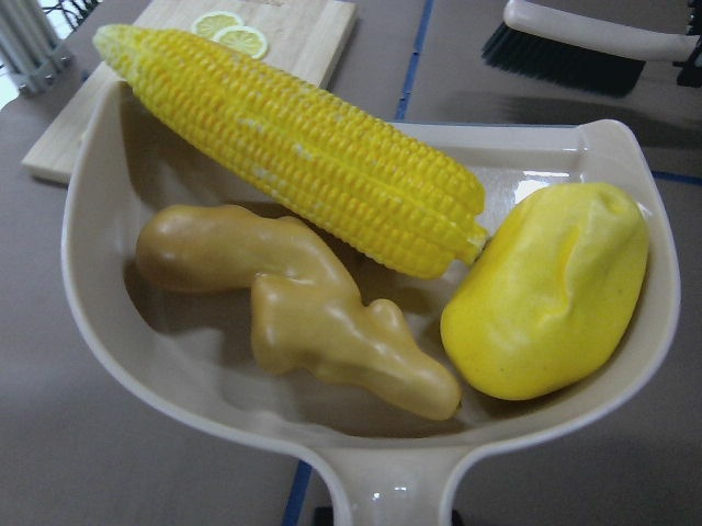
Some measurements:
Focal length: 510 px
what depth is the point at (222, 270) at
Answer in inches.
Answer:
7.1 in
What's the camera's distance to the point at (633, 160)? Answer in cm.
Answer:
21.1 cm
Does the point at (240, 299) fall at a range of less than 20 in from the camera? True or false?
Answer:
True
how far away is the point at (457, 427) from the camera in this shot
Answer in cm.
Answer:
18.7 cm
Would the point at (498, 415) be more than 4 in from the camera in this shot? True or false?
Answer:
True
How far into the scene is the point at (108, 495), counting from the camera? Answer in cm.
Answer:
33.1 cm
